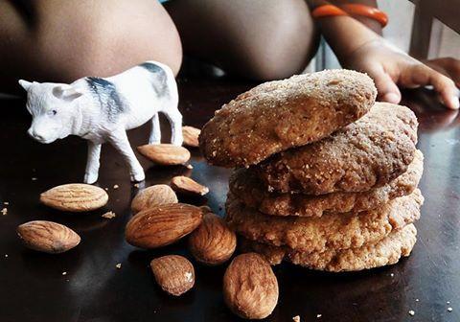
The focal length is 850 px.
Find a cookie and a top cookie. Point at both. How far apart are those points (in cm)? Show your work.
Cookie: at (324, 225), depth ≈ 26.1 cm
Top cookie: at (286, 116), depth ≈ 24.9 cm
Offset across the image ≈ 3.5 cm
Depth offset = 26.1 - 24.9 = 1.2 cm
Straight-line distance = sqrt(offset across the image^2 + depth offset^2) = sqrt(3.5^2 + 1.2^2) = 3.7 cm
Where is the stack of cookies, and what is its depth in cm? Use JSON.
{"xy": [320, 172], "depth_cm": 24.8}
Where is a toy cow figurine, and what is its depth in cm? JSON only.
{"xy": [105, 111], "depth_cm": 31.2}
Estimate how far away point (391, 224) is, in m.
0.26
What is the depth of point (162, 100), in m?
0.34
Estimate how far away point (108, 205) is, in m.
0.31
